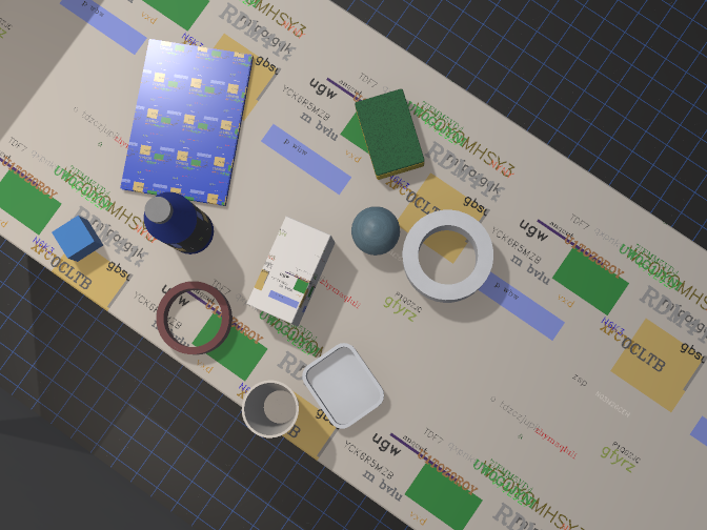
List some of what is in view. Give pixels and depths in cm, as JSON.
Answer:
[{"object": "ball", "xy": [376, 230], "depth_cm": 130.2}, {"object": "cube", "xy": [77, 239], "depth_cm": 134.6}, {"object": "box", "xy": [291, 271], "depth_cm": 129.1}]

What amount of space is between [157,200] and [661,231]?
25.45 inches

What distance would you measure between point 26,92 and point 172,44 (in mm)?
208

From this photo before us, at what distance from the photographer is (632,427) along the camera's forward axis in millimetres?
1319

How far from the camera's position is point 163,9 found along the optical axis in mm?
1416

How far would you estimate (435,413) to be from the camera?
133.5 cm

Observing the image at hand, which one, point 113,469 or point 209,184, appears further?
point 113,469

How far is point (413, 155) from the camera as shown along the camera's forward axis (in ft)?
4.393

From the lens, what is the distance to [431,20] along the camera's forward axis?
2.023m

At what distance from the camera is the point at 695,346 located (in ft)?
4.348

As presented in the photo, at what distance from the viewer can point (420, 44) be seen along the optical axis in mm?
2019

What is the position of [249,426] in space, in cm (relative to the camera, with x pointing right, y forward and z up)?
(-12.5, 125.0, -19.5)

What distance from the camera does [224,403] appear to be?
1965 mm

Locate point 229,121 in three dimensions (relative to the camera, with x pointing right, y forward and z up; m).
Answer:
(-0.164, 1.383, 0.191)

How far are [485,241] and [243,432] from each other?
0.825m

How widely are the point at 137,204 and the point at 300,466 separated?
74.4 centimetres

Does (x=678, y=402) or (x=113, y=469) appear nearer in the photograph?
(x=678, y=402)

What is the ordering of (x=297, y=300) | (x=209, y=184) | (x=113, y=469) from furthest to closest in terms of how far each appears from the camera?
1. (x=113, y=469)
2. (x=209, y=184)
3. (x=297, y=300)
